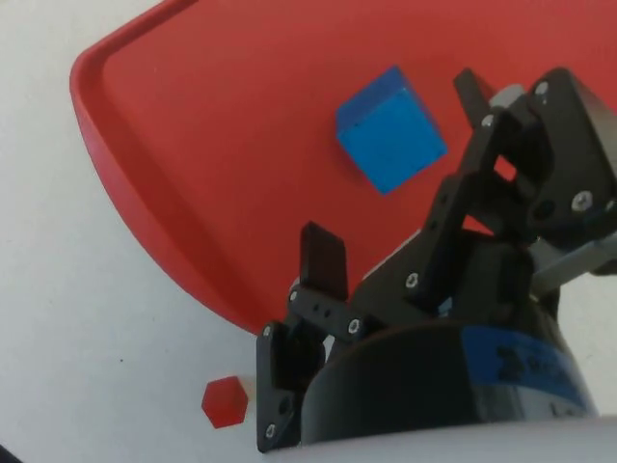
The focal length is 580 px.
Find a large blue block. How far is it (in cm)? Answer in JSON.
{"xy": [389, 129], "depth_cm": 34.9}
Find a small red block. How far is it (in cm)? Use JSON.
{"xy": [223, 401], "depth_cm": 50.9}
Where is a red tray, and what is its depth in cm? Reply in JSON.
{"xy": [223, 146], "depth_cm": 40.8}
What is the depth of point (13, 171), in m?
0.430
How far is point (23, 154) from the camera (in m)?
0.423
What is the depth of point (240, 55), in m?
0.375
